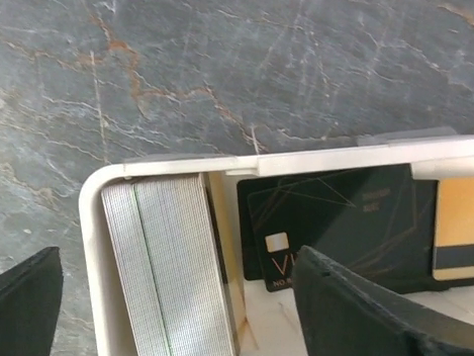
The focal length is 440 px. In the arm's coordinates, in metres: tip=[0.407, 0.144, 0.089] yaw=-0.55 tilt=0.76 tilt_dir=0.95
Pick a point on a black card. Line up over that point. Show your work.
Black card: pixel (352, 211)
Where the gripper would land: (173, 238)
Error right in the picture ≈ 0.094 m
Error up in the picture ≈ 0.004 m
Picture right, in the arm's axes = (cos(yaw), sin(yaw)) = (cos(-0.55), sin(-0.55)) = (0.853, -0.523)
Picture up, in the arm's axes = (-sin(yaw), cos(yaw)) = (0.523, 0.853)
Move = error right × picture right + error up × picture up = 0.094 × (0.853, -0.523) + 0.004 × (0.523, 0.853) = (0.082, -0.046) m
Target = tip + move = (0.407, 0.144) + (0.082, -0.046) = (0.489, 0.098) m
Distance to move = √(0.082² + (-0.046)²) = 0.094 m
Lined up before moving (within 0.02 m)? 0.094 ≥ 0.02, so no
